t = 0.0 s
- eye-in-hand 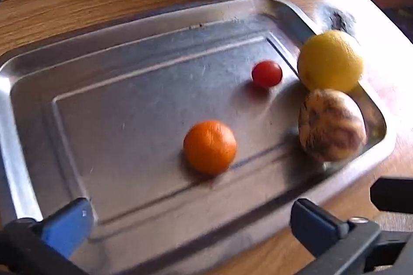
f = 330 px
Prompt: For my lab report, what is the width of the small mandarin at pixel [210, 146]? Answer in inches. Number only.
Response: 1.3

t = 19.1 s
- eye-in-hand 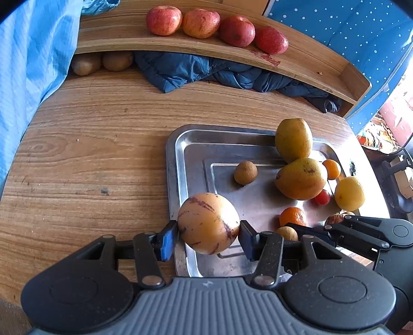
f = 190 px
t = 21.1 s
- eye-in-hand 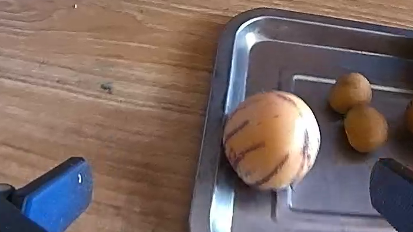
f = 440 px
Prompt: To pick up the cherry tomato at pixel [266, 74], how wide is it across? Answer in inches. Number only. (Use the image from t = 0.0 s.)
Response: 1.0

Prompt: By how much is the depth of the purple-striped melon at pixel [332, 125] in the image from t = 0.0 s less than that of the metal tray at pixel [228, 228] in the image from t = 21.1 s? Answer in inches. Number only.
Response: 1.2

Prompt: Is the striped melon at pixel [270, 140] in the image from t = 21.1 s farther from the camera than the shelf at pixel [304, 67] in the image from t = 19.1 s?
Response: no

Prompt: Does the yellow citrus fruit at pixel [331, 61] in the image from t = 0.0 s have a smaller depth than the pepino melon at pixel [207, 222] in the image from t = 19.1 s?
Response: no

